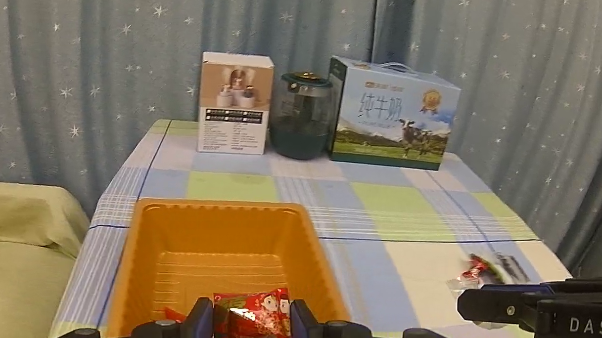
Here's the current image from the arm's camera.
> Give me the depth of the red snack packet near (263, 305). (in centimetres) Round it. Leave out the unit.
15
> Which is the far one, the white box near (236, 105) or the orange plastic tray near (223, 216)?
white box
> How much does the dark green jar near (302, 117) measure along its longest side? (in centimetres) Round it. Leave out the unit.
18
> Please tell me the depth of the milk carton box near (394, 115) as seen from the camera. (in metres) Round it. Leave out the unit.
0.71
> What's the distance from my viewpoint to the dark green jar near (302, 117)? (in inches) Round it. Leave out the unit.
28
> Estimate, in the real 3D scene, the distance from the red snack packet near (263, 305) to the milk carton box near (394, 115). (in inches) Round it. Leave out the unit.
27
